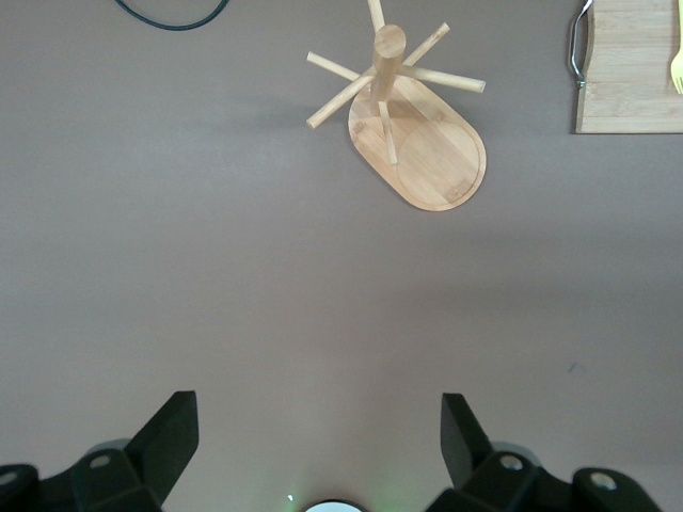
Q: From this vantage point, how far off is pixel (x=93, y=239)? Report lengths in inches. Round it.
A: about 25 inches
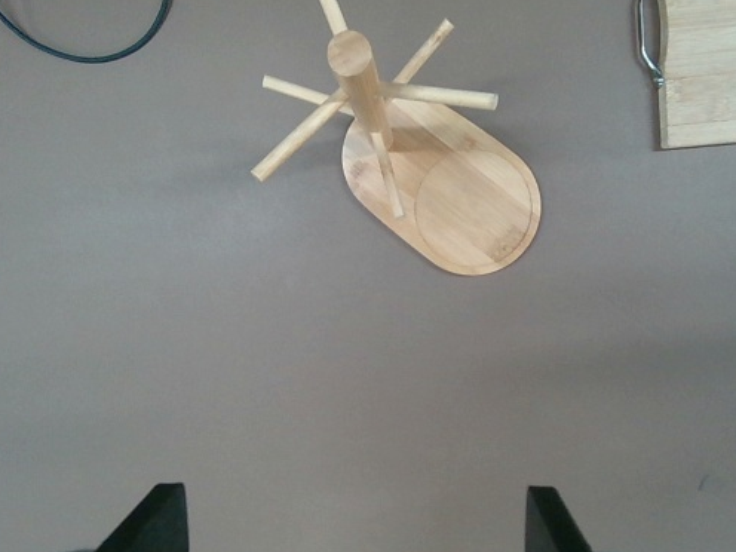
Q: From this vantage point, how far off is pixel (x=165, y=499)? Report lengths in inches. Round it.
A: about 5 inches
